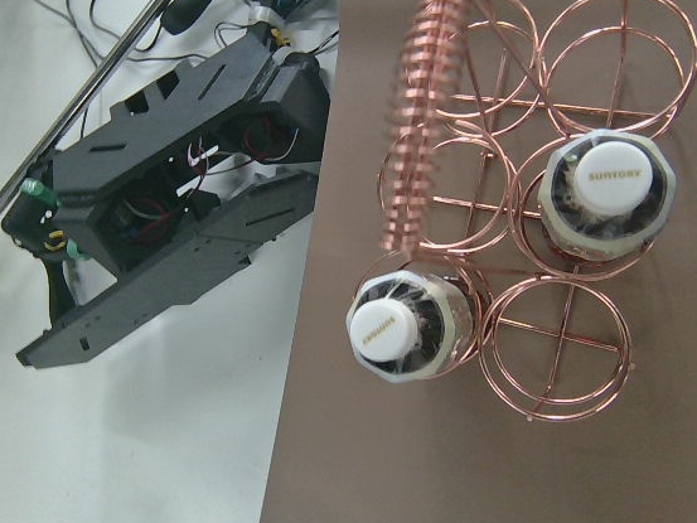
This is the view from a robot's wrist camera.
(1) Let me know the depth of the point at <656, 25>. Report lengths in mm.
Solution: Approximately 435 millimetres
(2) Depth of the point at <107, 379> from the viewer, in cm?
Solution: Approximately 74.4 centimetres
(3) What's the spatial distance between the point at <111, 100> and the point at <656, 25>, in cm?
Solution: Approximately 63.3 centimetres
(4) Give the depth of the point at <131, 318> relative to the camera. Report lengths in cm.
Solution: Approximately 64.0 centimetres
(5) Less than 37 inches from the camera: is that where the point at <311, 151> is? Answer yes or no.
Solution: Yes
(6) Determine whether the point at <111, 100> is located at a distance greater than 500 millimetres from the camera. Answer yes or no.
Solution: Yes
